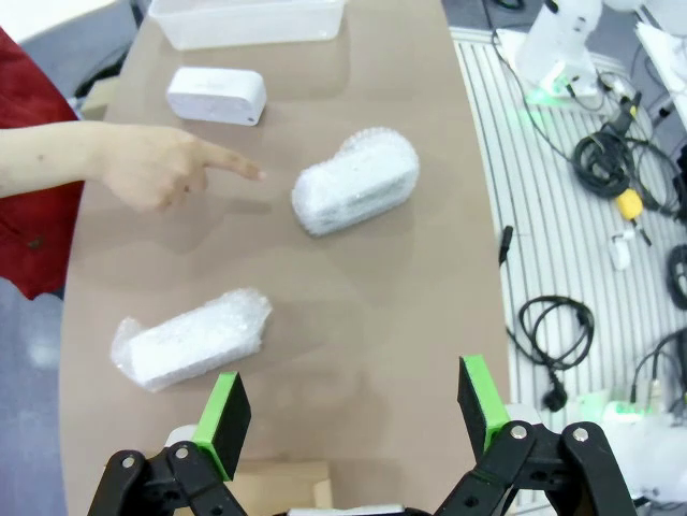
Who's farther from the camera here, the floor located at (30, 403) or point (616, 240)? floor located at (30, 403)
Who's farther from the camera here, point (595, 45) or the bare white clock located at (217, 96)? point (595, 45)
Who's farther from the camera here, point (364, 292) or point (116, 43)? point (116, 43)
Who's farther from the camera here, point (473, 32) or point (662, 338)? point (473, 32)
Please report the distance between the lens and point (44, 97). (Unit: m) 0.48
